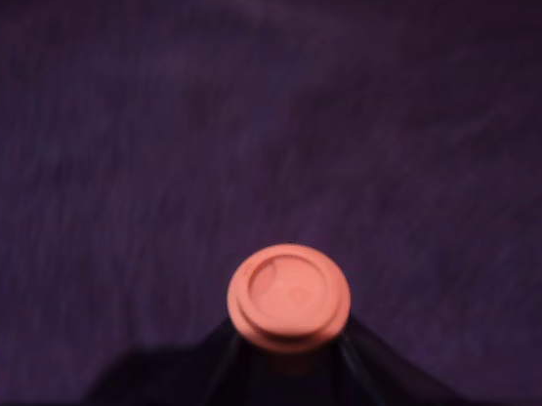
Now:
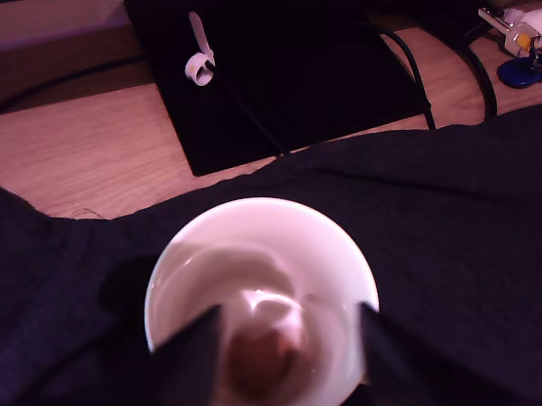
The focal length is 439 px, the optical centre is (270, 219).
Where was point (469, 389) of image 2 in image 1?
on the gripper
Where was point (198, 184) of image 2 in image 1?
out of view
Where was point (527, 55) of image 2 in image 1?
out of view
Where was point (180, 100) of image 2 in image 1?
out of view
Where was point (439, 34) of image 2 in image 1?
out of view
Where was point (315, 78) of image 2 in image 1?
out of view
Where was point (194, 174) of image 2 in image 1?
out of view
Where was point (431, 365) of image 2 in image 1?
on the gripper
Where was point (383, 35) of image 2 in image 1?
out of view
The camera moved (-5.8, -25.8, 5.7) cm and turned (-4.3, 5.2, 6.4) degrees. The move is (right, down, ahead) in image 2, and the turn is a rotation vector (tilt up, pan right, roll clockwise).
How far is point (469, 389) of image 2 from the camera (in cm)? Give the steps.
In image 1: it moves with the camera, so can't triangulate
Depth ≈ 7.9 cm
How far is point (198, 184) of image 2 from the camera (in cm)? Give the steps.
In image 1: out of view, so can't triangulate
Depth ≈ 27.2 cm
